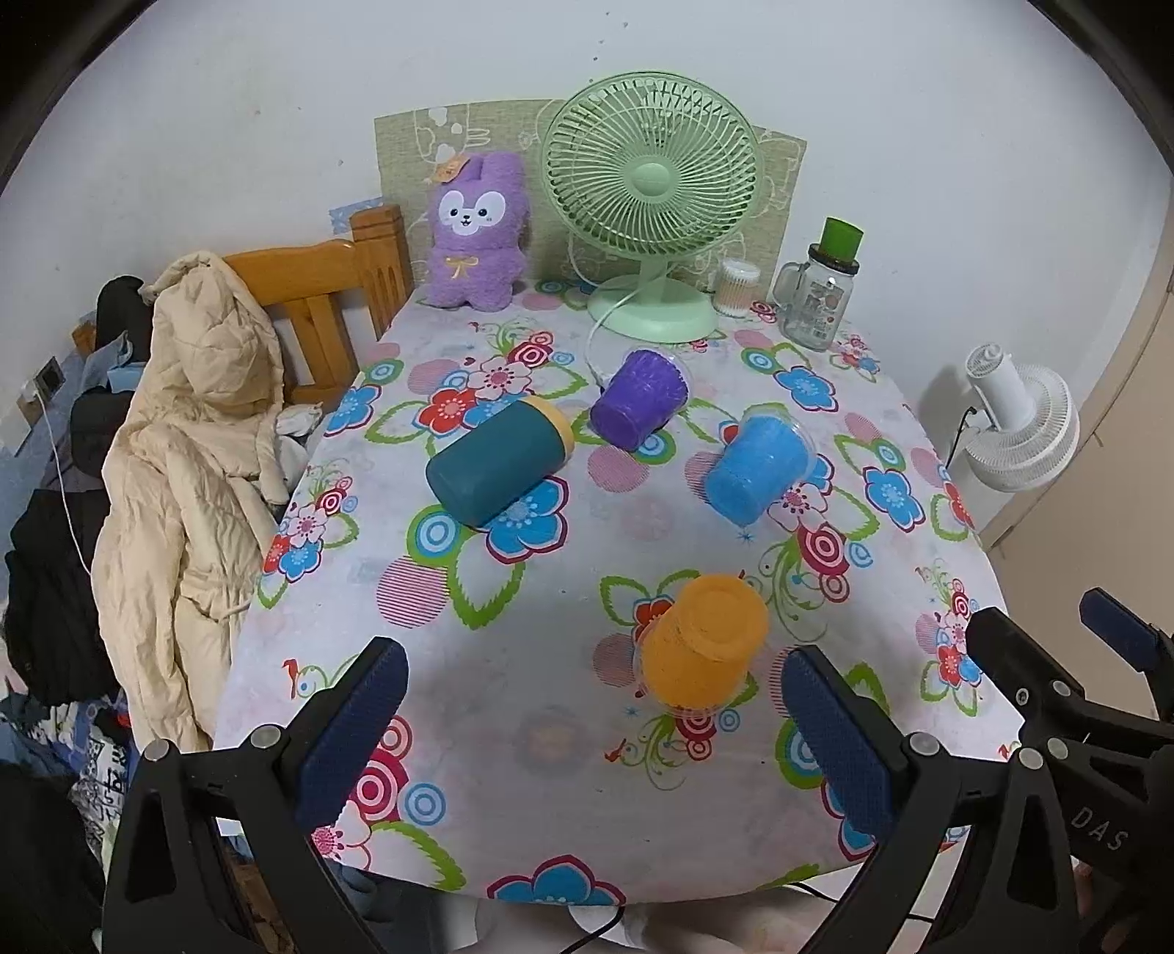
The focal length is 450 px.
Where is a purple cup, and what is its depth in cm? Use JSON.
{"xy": [640, 408], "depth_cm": 36.7}
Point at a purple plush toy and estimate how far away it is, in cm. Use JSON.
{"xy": [475, 231], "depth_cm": 47.1}
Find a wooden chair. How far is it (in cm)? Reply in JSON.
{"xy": [316, 309], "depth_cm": 58.6}
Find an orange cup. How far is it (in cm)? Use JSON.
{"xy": [700, 641], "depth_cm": 21.7}
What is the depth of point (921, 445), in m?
0.448
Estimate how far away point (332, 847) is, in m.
0.189
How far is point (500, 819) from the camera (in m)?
0.219
